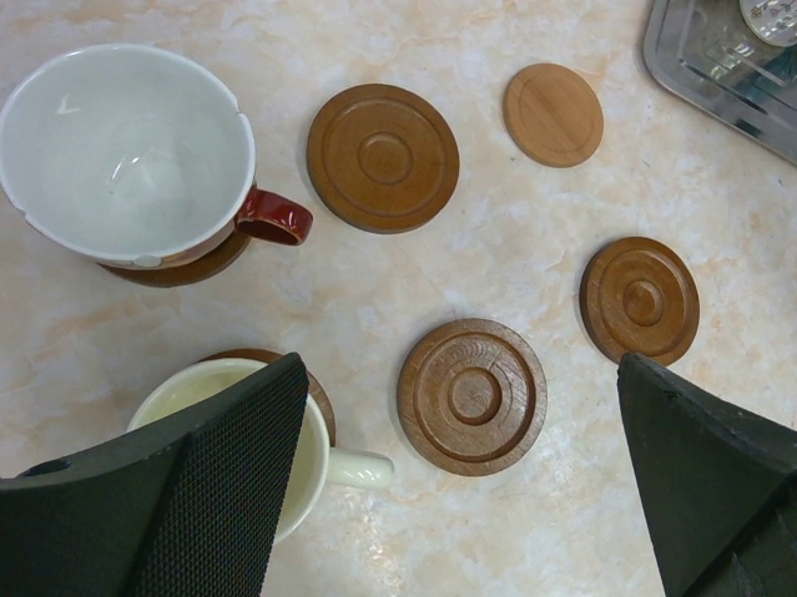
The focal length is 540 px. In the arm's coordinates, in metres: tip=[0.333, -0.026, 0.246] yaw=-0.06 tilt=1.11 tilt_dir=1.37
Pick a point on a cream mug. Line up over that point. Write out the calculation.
Cream mug: at (124, 138)
Spot straight below the gripper: (364, 397)
Gap right in the picture ≈ -0.151 m
Gap up in the picture ≈ 0.142 m
Picture right, in the arm's axes = (cos(yaw), sin(yaw)) = (cos(-0.06), sin(-0.06)) = (0.998, -0.060)
Picture up, in the arm's axes = (-sin(yaw), cos(yaw)) = (0.060, 0.998)
Move = gap right * picture right + gap up * picture up = -0.151 * (0.998, -0.060) + 0.142 * (0.060, 0.998) = (-0.142, 0.151) m
New position = tip + move = (0.333, -0.026) + (-0.142, 0.151) = (0.191, 0.125) m
Length of the move = sqrt((-0.142)^2 + 0.151^2) = 0.207 m
Lined up already (within 0.02 m)? 0.207 >= 0.02, so no
